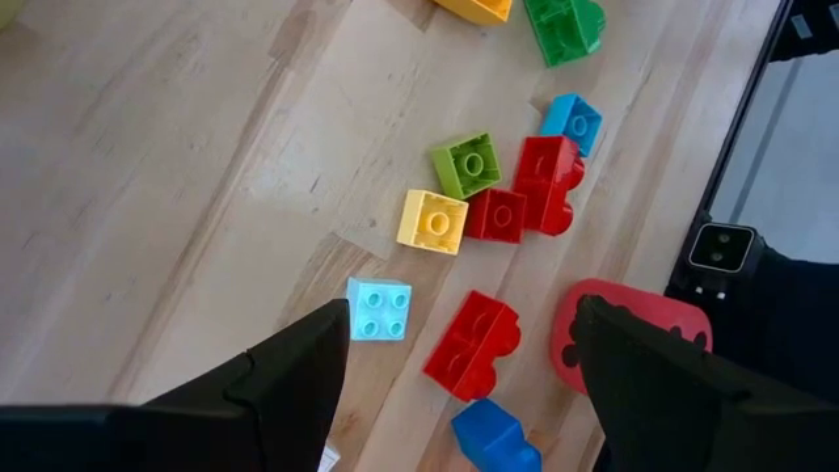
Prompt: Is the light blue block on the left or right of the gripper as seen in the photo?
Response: Left.

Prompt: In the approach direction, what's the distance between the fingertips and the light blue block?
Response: Roughly 11.0 cm.

